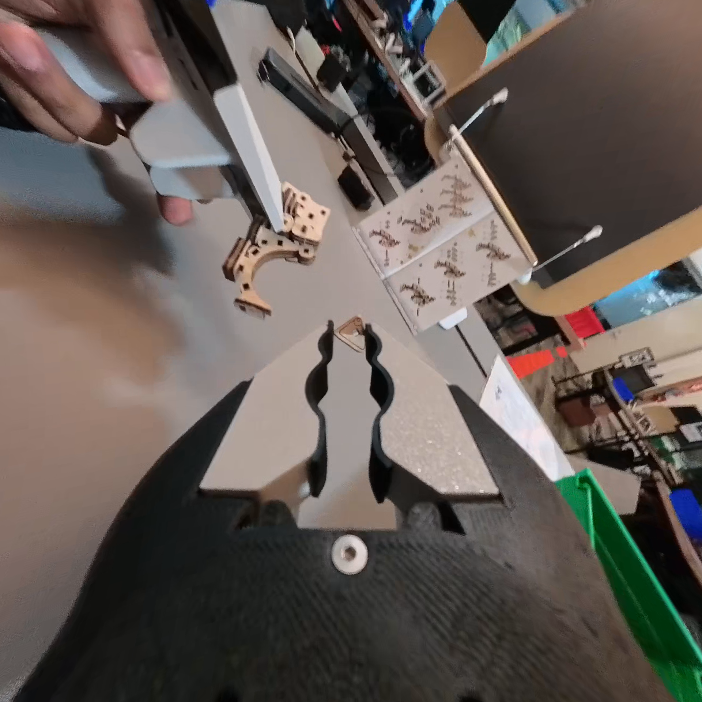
The model at (280, 246) has a depth from the camera of 7 in.
A string stretched from the model at (280, 246) to the surface at (478, 382) would measure 16 in.
The surface at (57, 464) sits 5 in from the camera.
Seen from the camera, the surface at (494, 452) lies at a depth of 3 in.
The z-distance from the camera to the surface at (230, 354) is 8 in.
The estimated depth of the surface at (660, 239) from the camera is 14 in.
In this image, the depth of the surface at (478, 382) is roughly 19 in.
Of the surface at (331, 687) and the surface at (568, 443), the camera is farther from the surface at (568, 443).
